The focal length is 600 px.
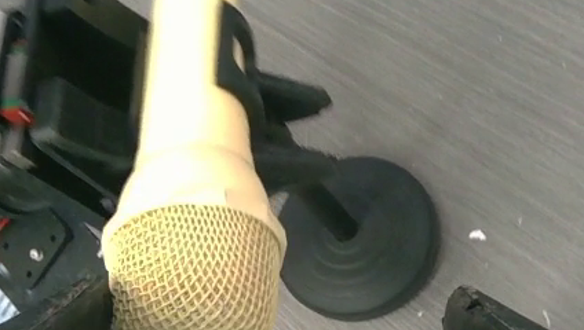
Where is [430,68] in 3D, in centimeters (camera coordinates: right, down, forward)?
(9.4, -6.5, 41.5)

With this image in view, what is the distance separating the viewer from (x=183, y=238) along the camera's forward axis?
0.147 meters

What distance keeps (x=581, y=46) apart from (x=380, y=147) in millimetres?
140

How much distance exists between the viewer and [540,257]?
0.361m

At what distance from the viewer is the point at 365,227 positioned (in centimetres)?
39.1

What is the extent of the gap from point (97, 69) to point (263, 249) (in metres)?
0.114

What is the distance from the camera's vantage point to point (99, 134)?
0.676 ft

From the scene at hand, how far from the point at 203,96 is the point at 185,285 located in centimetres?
6.5

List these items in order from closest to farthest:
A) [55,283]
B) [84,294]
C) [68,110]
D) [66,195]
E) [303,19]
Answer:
[84,294]
[68,110]
[66,195]
[303,19]
[55,283]

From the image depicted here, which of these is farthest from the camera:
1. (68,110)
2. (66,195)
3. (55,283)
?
(55,283)

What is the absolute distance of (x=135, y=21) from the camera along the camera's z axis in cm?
24.1

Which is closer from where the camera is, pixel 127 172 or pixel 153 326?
pixel 153 326

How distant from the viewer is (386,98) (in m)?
0.423

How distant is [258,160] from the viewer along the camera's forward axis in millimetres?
236

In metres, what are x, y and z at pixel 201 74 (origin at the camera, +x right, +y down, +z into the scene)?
(-0.029, -0.028, 0.192)

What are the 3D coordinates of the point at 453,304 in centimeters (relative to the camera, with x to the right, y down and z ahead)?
(3.8, 3.3, 13.9)

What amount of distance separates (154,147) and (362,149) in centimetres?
26.3

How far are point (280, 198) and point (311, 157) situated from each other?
0.179 metres

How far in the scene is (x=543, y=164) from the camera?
1.222 feet

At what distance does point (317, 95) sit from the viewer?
0.887 ft

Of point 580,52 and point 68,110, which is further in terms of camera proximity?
point 580,52

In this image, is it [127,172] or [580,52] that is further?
[580,52]

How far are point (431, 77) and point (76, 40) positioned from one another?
10.16 inches
